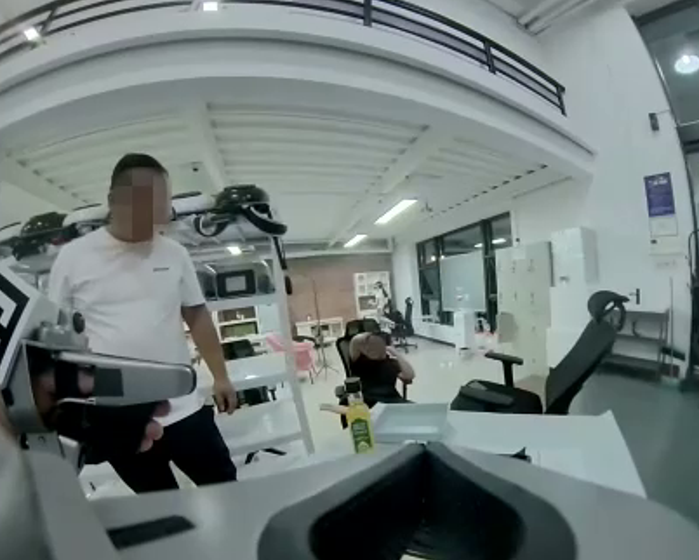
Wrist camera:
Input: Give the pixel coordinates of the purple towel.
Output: Purple towel not found
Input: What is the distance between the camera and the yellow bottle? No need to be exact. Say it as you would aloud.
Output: Fifty centimetres
